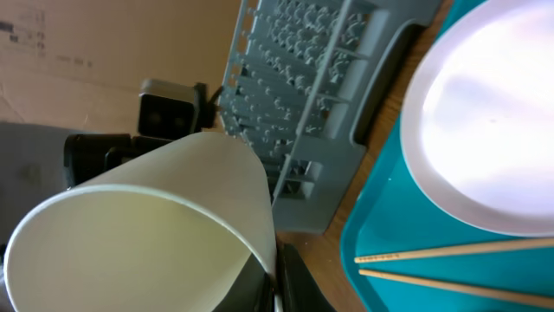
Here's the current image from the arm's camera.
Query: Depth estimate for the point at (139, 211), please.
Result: 117 mm
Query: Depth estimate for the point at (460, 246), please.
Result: 243 mm
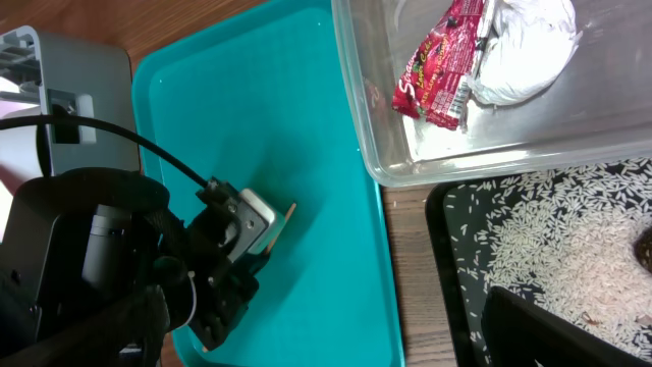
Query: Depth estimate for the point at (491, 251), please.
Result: 279 mm
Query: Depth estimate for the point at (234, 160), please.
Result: 387 mm
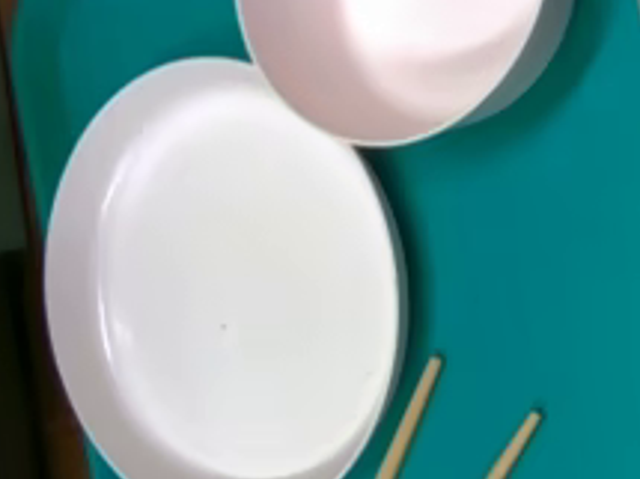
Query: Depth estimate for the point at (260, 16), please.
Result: 356 mm
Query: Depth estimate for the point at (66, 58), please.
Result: 484 mm
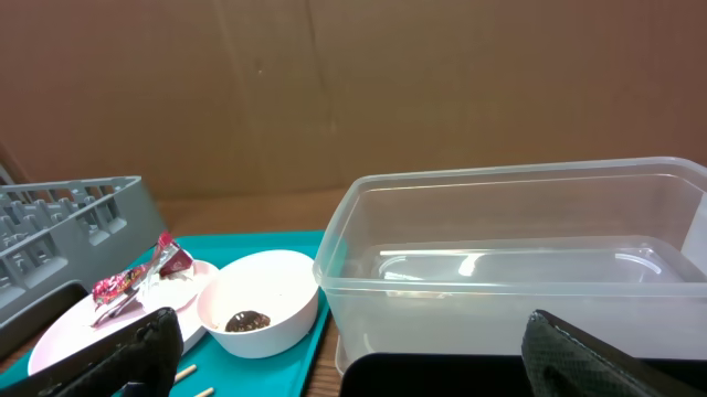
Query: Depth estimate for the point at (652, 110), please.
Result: 504 mm
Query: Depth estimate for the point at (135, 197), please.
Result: 543 mm
